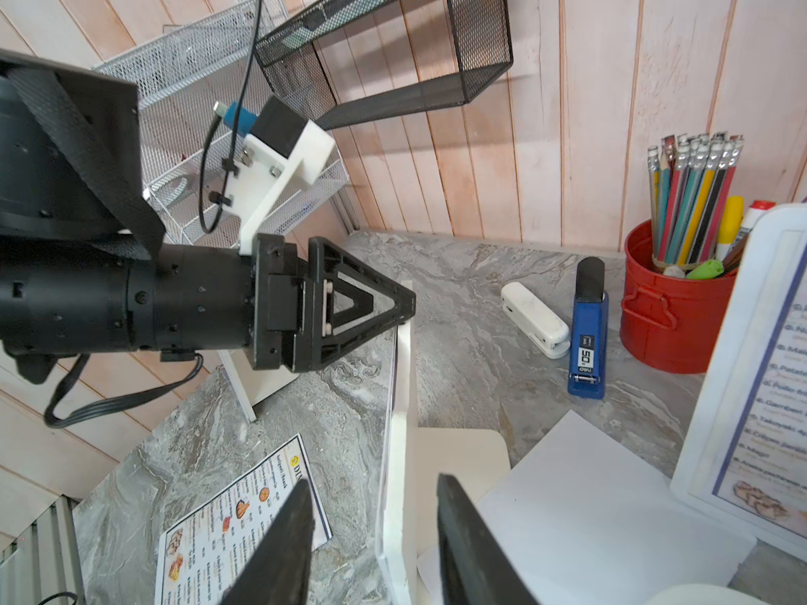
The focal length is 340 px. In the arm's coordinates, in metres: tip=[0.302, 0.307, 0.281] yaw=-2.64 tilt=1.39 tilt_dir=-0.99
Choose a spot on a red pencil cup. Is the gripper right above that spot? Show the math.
Red pencil cup: pixel (671, 309)
Where the gripper would land: below the picture
Offset right in the picture ≈ 0.205 m
Offset up in the picture ≈ 0.195 m
Picture right, in the arm's axes = (cos(yaw), sin(yaw)) = (cos(-2.64), sin(-2.64)) = (-0.877, -0.481)
Picture up, in the arm's axes = (-sin(yaw), cos(yaw)) = (0.481, -0.877)
Move = offset right × picture right + offset up × picture up = 0.205 × (-0.877, -0.481) + 0.195 × (0.481, -0.877) = (-0.086, -0.270) m
Goal = tip + move = (0.302, 0.307) + (-0.086, -0.270) = (0.216, 0.037) m
Length of the move = √((-0.086)² + (-0.270)²) = 0.283 m
Lined up (within 0.02 m)? 0.283 ≥ 0.02, so no
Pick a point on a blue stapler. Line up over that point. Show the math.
Blue stapler: pixel (590, 313)
Where the gripper would land: below the picture
Offset right in the picture ≈ 0.159 m
Offset up in the picture ≈ 0.247 m
Picture right, in the arm's axes = (cos(yaw), sin(yaw)) = (cos(-2.64), sin(-2.64)) = (-0.877, -0.481)
Picture up, in the arm's axes = (-sin(yaw), cos(yaw)) = (0.481, -0.877)
Move = offset right × picture right + offset up × picture up = 0.159 × (-0.877, -0.481) + 0.247 × (0.481, -0.877) = (-0.021, -0.293) m
Goal = tip + move = (0.302, 0.307) + (-0.021, -0.293) = (0.281, 0.014) m
Length of the move = √((-0.021)² + (-0.293)²) = 0.294 m
Already lined up (within 0.02 m)? 0.294 ≥ 0.02, so no
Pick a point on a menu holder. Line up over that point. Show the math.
Menu holder: pixel (784, 455)
Where the gripper would land: below the picture
Offset right in the picture ≈ 0.199 m
Offset up in the picture ≈ 0.076 m
Picture right, in the arm's axes = (cos(yaw), sin(yaw)) = (cos(-2.64), sin(-2.64)) = (-0.877, -0.481)
Picture up, in the arm's axes = (-sin(yaw), cos(yaw)) = (0.481, -0.877)
Move = offset right × picture right + offset up × picture up = 0.199 × (-0.877, -0.481) + 0.076 × (0.481, -0.877) = (-0.138, -0.162) m
Goal = tip + move = (0.302, 0.307) + (-0.138, -0.162) = (0.164, 0.145) m
Length of the move = √((-0.138)² + (-0.162)²) = 0.213 m
Already lined up (within 0.02 m)? 0.213 ≥ 0.02, so no
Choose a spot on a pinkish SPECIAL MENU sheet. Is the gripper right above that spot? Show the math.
Pinkish SPECIAL MENU sheet: pixel (205, 549)
Where the gripper would land: below the picture
Offset right in the picture ≈ -0.329 m
Offset up in the picture ≈ 0.109 m
Picture right, in the arm's axes = (cos(yaw), sin(yaw)) = (cos(-2.64), sin(-2.64)) = (-0.877, -0.481)
Picture up, in the arm's axes = (-sin(yaw), cos(yaw)) = (0.481, -0.877)
Move = offset right × picture right + offset up × picture up = -0.329 × (-0.877, -0.481) + 0.109 × (0.481, -0.877) = (0.341, 0.063) m
Goal = tip + move = (0.302, 0.307) + (0.341, 0.063) = (0.643, 0.370) m
Length of the move = √(0.341² + 0.063²) = 0.347 m
Lined up (within 0.02 m)? 0.347 ≥ 0.02, so no
